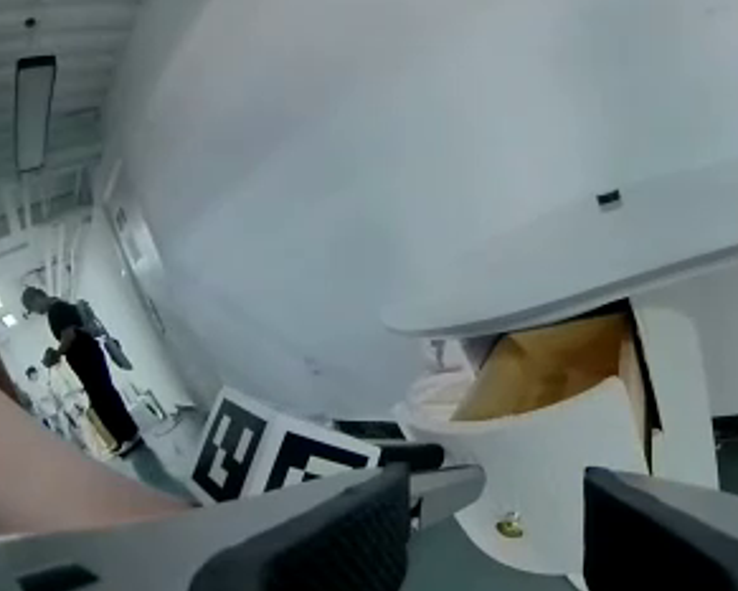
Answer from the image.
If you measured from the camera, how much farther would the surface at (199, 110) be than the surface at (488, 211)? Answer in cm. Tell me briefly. Depth-wise, the surface at (199, 110) exceeds the surface at (488, 211) by 83.0 cm.
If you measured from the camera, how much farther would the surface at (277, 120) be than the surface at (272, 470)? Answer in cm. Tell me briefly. Depth-wise, the surface at (277, 120) exceeds the surface at (272, 470) by 120.7 cm.
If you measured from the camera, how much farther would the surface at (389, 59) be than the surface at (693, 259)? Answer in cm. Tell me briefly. Depth-wise, the surface at (389, 59) exceeds the surface at (693, 259) by 74.0 cm.
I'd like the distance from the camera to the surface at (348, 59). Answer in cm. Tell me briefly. The distance from the camera to the surface at (348, 59) is 107.6 cm.
